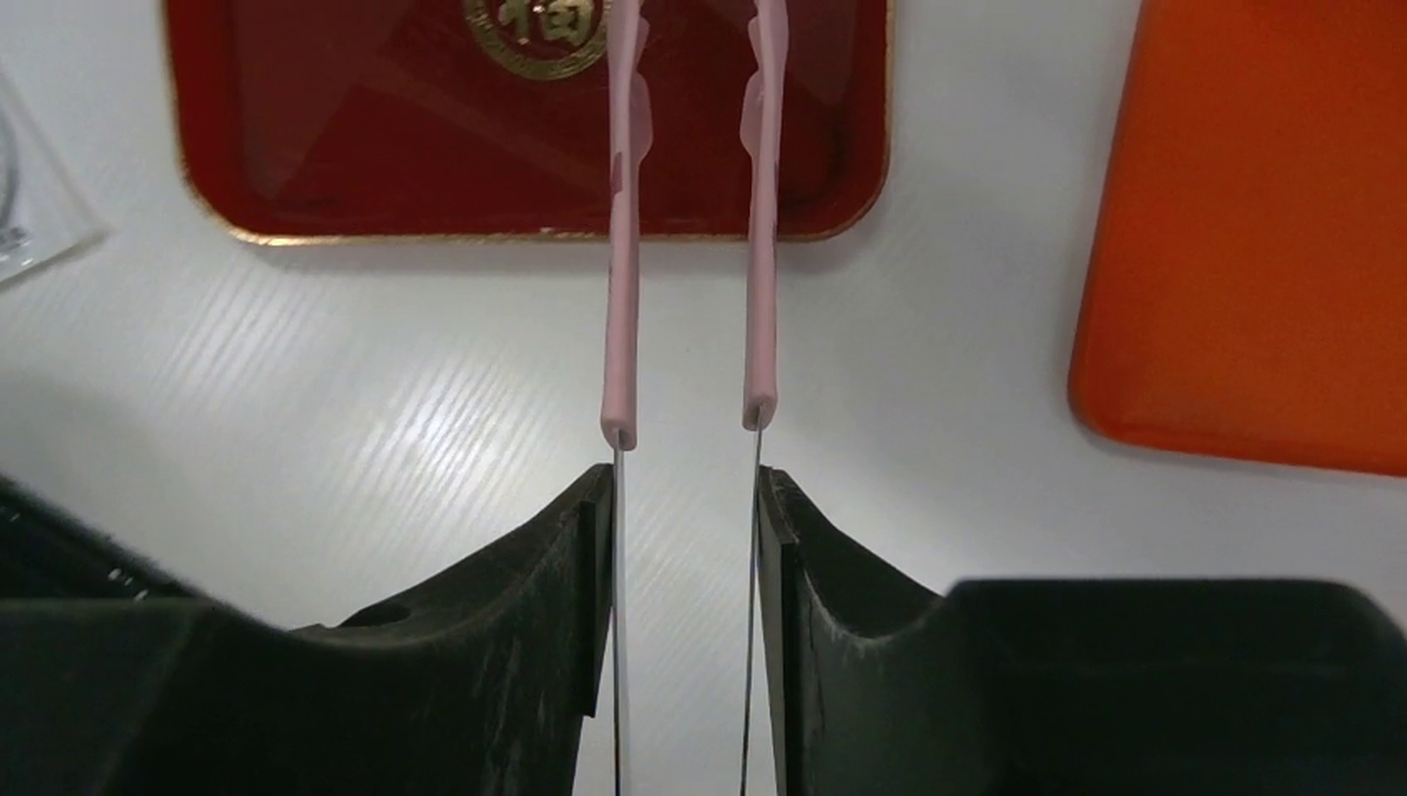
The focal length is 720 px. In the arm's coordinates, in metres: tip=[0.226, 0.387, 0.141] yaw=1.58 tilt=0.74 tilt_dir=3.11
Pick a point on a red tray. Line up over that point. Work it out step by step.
Red tray: pixel (389, 116)
Spot straight below the gripper: (693, 400)
Offset right in the picture ≈ -0.107 m
Offset up in the picture ≈ 0.104 m
Picture right, in the arm's axes = (cos(yaw), sin(yaw)) = (cos(1.58), sin(1.58)) = (-0.009, 1.000)
Picture up, in the arm's axes = (-sin(yaw), cos(yaw)) = (-1.000, -0.009)
Move = offset right * picture right + offset up * picture up = -0.107 * (-0.009, 1.000) + 0.104 * (-1.000, -0.009) = (-0.103, -0.108) m
Goal = tip + move = (0.226, 0.387) + (-0.103, -0.108) = (0.123, 0.279) m
Length of the move = sqrt((-0.103)^2 + (-0.108)^2) = 0.149 m
Already lined up (within 0.02 m)? 0.149 >= 0.02, so no
